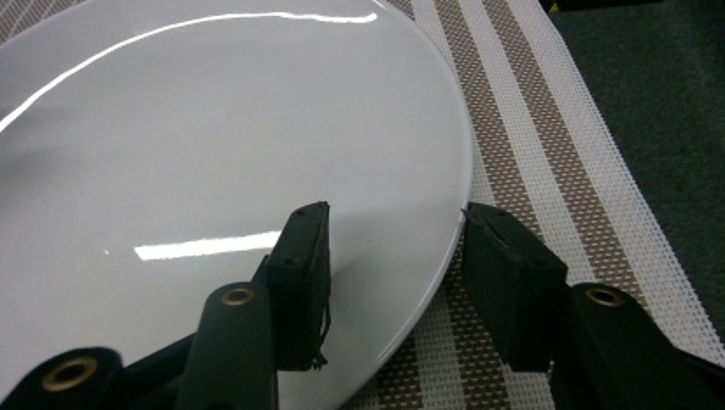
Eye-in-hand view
depth to the spot at x=401, y=21: 151 mm
spatial distance the plate located at x=212, y=155 to the spot at x=503, y=207: 107 mm
the placemat located at x=536, y=128 z-depth: 144 mm
the spot at x=265, y=179 observed depth: 131 mm
